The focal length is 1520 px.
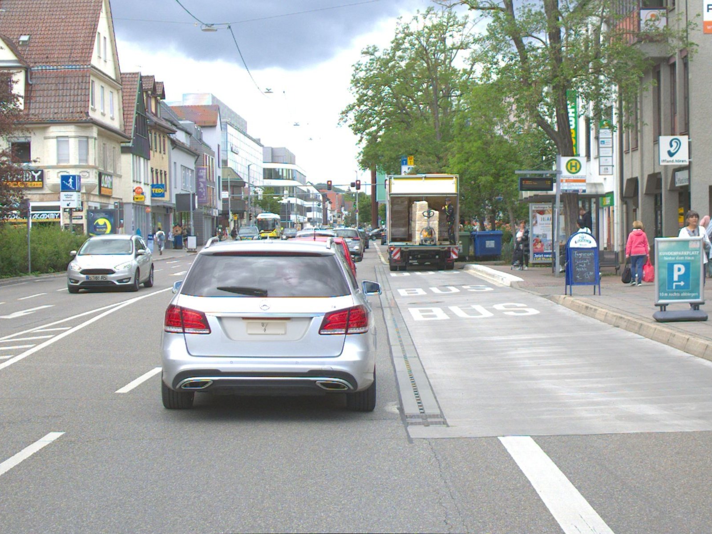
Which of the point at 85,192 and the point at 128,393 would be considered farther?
the point at 85,192

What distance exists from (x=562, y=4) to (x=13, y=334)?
2512cm

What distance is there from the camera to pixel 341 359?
1190 cm

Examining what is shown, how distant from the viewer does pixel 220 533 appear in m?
7.79

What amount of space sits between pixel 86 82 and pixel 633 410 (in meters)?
69.2

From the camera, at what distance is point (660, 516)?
8.28 meters

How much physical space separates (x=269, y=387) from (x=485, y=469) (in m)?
2.37

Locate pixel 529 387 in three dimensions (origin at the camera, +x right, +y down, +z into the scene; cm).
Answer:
(173, 119, 1524)

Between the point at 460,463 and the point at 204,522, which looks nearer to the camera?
the point at 204,522

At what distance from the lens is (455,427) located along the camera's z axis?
12.3m

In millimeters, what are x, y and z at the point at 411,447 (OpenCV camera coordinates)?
(403, 1291, 11024)

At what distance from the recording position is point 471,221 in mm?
60093

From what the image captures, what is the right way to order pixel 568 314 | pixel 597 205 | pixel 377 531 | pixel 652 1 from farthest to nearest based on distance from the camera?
pixel 597 205
pixel 652 1
pixel 568 314
pixel 377 531

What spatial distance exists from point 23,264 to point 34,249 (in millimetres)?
1762

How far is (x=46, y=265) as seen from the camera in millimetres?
55291

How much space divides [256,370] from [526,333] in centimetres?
1129

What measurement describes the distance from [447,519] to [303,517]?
0.77m

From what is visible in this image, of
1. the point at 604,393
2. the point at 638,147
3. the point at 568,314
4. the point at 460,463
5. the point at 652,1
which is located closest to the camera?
the point at 460,463

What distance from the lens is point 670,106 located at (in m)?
48.6

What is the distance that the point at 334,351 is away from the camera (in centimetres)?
1187

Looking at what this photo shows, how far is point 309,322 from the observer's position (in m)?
11.9

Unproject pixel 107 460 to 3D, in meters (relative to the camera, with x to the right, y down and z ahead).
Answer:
(-1.66, 1.28, 10.17)

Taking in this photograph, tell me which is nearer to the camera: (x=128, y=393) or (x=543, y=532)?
(x=543, y=532)
